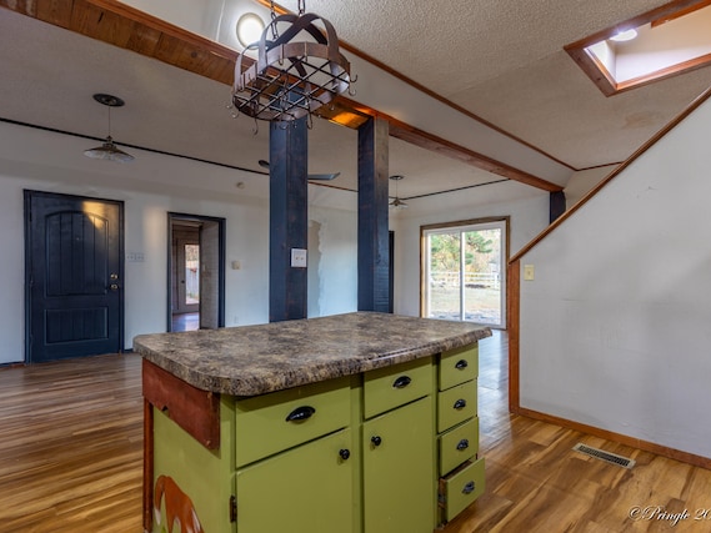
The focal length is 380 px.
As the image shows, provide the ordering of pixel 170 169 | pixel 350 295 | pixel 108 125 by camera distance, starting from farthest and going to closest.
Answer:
pixel 350 295 → pixel 170 169 → pixel 108 125

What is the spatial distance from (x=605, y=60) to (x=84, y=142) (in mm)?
5330

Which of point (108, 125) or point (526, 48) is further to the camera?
point (108, 125)

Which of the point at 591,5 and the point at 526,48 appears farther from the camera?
the point at 526,48

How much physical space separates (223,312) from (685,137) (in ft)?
17.3

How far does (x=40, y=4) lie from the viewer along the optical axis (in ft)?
5.46

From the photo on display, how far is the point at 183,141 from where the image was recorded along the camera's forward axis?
4.49 metres

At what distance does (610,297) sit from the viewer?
8.01 ft

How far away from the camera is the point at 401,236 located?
327 inches

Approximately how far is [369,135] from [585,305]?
2.00 meters

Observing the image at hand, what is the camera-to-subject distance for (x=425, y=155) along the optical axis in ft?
16.7

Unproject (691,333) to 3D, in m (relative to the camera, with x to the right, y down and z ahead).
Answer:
(1.88, 0.38, 2.13)

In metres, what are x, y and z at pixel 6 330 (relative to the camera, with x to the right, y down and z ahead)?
(-3.76, 0.69, 3.98)

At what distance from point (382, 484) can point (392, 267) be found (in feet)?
23.4

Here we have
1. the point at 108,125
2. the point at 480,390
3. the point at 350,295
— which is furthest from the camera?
the point at 350,295

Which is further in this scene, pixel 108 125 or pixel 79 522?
pixel 108 125

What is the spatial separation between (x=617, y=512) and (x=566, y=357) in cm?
107

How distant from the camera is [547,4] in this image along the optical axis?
2199 millimetres

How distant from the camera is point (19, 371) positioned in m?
3.85

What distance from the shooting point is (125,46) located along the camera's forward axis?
1.97 meters

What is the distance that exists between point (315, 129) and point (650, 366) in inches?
136

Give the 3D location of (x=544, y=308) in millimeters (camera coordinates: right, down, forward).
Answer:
(1367, 307, 2749)

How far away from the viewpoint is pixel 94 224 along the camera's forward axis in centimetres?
449
